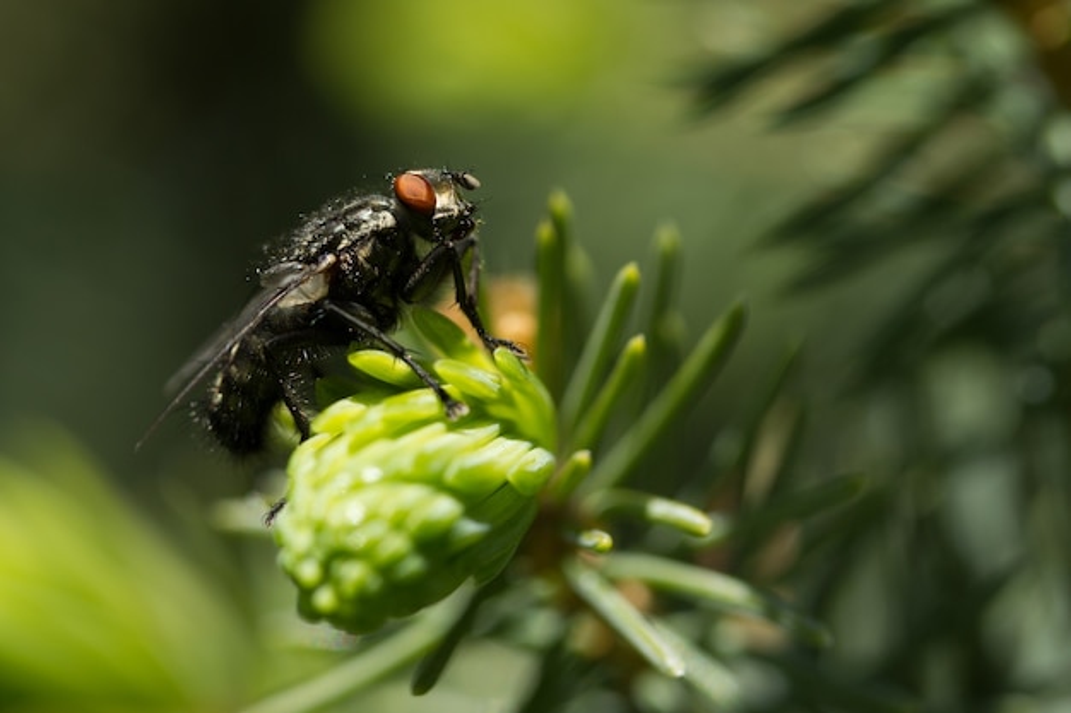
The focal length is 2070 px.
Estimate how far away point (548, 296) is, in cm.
5.3
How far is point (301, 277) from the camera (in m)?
0.06
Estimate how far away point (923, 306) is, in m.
0.06
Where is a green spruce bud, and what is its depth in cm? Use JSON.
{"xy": [414, 484], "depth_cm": 4.8}
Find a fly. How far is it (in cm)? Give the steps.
Pixel: (336, 303)
Edge pixels: (151, 430), (476, 187)
Size in pixels = sqrt((476 - 151)^2 + (430 - 187)^2) = 406 px
Physical size: about 1.1 cm
Depth = focal length * physical size / size in pixels = 2070 * 1.1 / 406 = 5.6 cm
